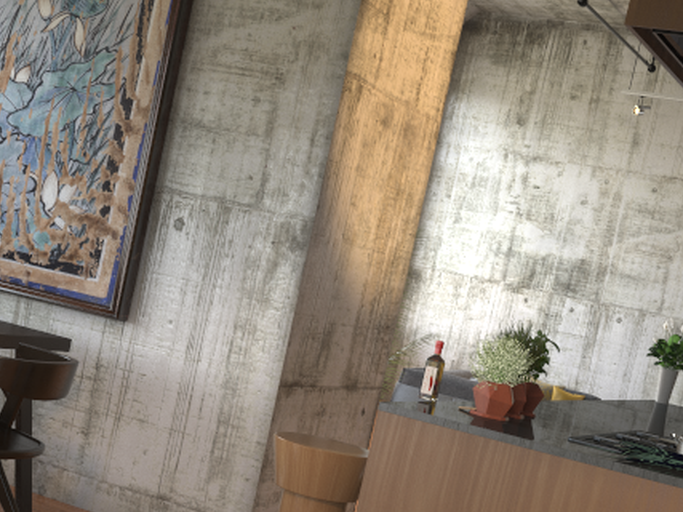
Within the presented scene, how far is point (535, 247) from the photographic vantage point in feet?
60.9

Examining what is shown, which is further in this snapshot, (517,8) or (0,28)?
(517,8)

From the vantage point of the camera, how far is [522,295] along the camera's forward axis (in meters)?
18.6

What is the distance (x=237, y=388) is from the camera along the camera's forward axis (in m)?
7.58

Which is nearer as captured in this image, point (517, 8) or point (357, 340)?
point (357, 340)

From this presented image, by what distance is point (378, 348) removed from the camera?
867 cm

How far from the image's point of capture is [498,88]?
18.9 meters

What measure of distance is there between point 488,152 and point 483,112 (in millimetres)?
535

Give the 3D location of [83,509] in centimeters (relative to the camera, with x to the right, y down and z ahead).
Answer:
(-146, 144, 787)

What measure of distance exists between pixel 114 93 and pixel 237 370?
173 cm

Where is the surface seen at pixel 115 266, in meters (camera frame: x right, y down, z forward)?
(-1.26, 0.06, 7.87)

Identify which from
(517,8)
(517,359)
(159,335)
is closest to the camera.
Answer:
(517,359)

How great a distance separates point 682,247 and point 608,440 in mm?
13454

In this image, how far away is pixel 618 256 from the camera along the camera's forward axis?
18.1 m

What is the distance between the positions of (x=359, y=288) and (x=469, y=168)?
11.0 metres

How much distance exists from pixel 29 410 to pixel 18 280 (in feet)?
4.14

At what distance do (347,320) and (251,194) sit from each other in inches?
39.9

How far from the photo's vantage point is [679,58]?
4713 mm

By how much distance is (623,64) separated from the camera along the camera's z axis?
18.3 m

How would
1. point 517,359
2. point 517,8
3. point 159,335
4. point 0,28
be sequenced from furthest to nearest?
point 517,8
point 0,28
point 159,335
point 517,359

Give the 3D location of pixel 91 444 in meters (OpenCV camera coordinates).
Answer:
(-1.41, 1.06, 7.90)

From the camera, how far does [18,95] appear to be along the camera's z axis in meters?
8.23
